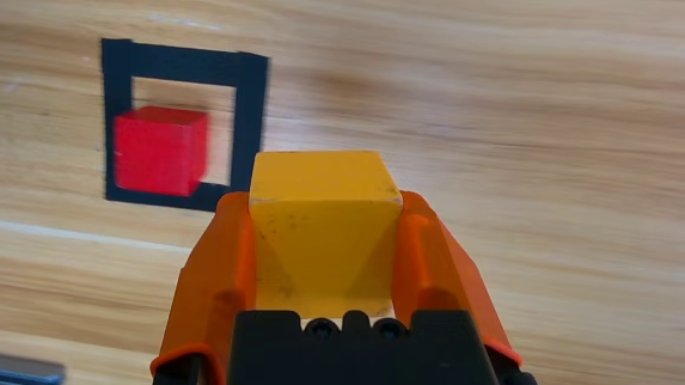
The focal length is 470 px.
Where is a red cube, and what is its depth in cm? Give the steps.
Pixel: (160, 157)
Endpoints: (158, 193), (161, 108)
Span in the image = √((161 − 158)² + (193 − 108)²) = 85 px
True span ≈ 5.0 cm
Depth = focal length × true span ÷ span in the image = 470 × 5.0 ÷ 85 = 27.6 cm
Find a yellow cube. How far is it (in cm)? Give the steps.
Pixel: (324, 208)
Endpoints: (256, 234), (395, 234)
Span in the image = 395 − 256 = 139 px
True span ≈ 3.9 cm
Depth = focal length × true span ÷ span in the image = 470 × 3.9 ÷ 139 = 13.2 cm
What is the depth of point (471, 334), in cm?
7.8
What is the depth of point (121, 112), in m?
0.29
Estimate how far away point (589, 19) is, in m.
0.25
